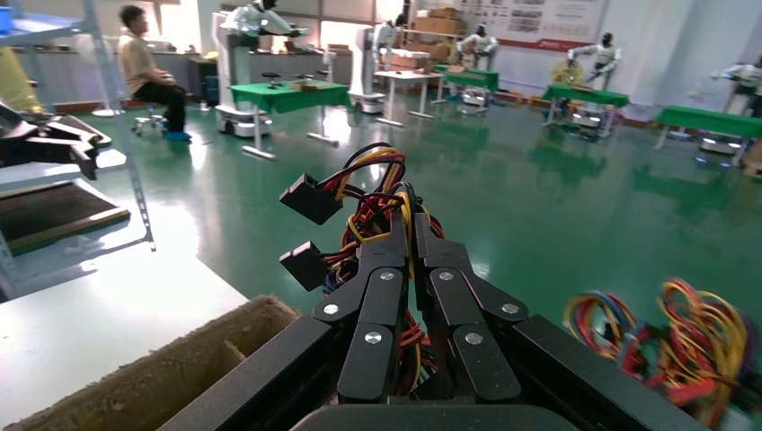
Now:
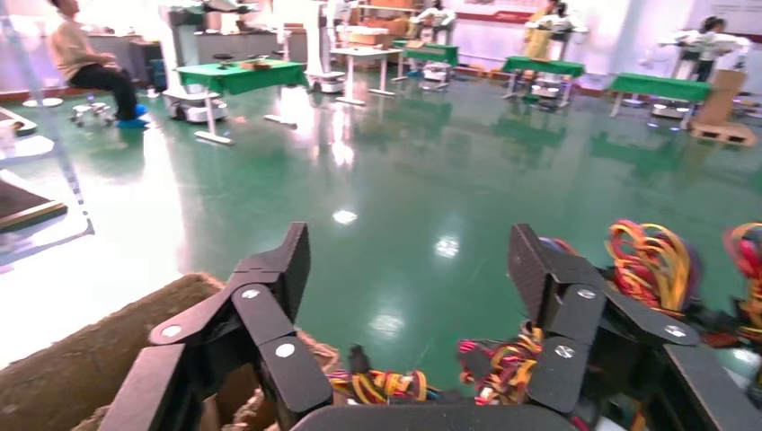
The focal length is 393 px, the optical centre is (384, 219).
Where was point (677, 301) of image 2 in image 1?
[734, 369]
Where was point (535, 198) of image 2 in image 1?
[572, 230]
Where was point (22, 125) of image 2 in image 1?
[101, 138]
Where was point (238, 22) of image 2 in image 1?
[287, 43]
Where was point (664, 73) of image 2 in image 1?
[715, 106]
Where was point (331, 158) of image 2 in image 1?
[368, 177]
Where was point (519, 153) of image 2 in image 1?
[557, 182]
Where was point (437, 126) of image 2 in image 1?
[473, 150]
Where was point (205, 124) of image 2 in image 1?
[251, 139]
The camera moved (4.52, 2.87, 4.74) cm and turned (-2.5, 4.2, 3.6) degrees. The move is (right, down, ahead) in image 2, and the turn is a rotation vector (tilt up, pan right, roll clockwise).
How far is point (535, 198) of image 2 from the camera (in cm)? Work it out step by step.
In image 1: (572, 230)
Lens distortion: small
Without the rotation = (572, 230) rotated by (2.5, -4.2, -3.6) degrees = (538, 202)
Parallax in y = 202 - 198 = 4 px, too small to triangulate
Estimated depth ≈ 321.6 cm
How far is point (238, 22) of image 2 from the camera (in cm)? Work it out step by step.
In image 1: (287, 43)
Lens distortion: small
Without the rotation = (287, 43) rotated by (2.5, -4.2, -3.6) degrees = (241, 25)
Parallax in x = 241 - 238 = 3 px, too small to triangulate
Estimated depth ≈ 635.7 cm
